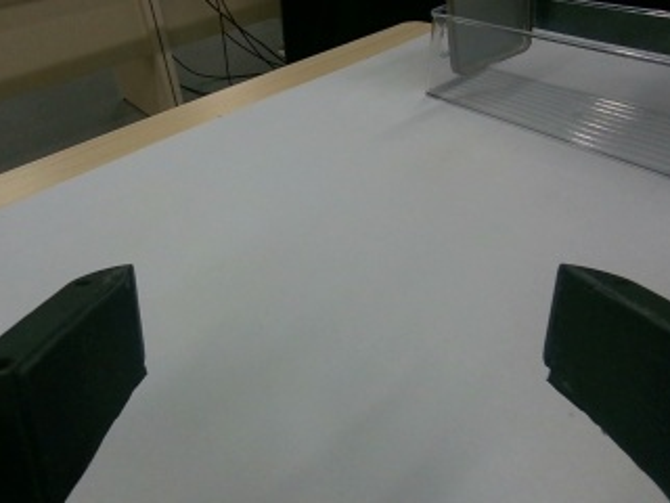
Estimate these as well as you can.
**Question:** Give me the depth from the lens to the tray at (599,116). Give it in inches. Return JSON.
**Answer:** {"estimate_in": 14.9}

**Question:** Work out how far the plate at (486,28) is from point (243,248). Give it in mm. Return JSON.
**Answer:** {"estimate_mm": 281}

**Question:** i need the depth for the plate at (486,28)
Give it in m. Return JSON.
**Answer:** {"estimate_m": 0.388}

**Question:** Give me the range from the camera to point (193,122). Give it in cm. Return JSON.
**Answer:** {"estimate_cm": 45.7}

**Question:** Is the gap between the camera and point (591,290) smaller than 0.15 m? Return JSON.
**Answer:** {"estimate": true}

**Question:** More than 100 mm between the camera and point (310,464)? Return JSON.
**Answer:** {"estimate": true}

